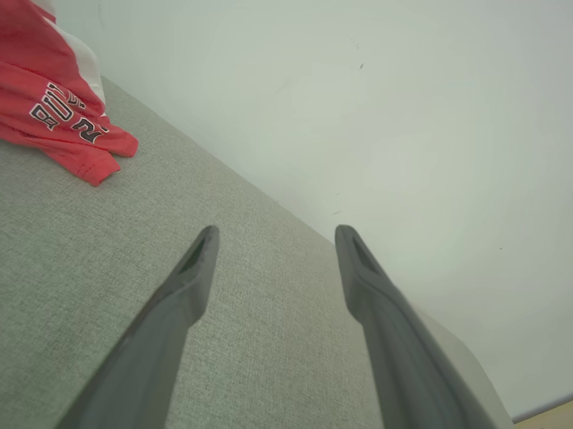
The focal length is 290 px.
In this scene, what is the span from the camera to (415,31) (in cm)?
51.0

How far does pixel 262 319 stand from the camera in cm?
25.5

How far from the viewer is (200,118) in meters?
0.56

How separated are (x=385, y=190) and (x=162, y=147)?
47.3 centimetres

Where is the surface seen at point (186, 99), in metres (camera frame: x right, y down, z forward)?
(-0.190, -0.218, 0.548)

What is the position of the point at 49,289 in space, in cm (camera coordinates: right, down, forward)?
(-14.1, 4.5, 16.1)

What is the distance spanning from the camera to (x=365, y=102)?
1.839 ft

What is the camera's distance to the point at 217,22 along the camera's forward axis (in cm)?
49.3

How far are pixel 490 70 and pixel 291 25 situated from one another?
37.0cm

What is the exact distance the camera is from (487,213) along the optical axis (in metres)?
0.68

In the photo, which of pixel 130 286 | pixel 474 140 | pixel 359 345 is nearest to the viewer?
pixel 130 286

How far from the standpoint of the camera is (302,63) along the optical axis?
52.7 centimetres

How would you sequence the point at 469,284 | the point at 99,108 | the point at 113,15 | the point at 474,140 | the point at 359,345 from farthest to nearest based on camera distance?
the point at 469,284, the point at 474,140, the point at 113,15, the point at 359,345, the point at 99,108

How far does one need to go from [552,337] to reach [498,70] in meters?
0.87

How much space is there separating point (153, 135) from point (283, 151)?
0.29 metres

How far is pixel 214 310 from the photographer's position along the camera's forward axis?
22.8 cm

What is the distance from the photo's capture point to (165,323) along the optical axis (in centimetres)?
6.7

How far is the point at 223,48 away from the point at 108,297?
0.48 meters

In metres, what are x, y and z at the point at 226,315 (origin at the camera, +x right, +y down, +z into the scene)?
(-0.049, 0.083, 0.232)

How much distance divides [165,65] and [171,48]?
31 mm

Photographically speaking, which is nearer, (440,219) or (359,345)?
(359,345)

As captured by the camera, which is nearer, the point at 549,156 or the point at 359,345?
the point at 359,345
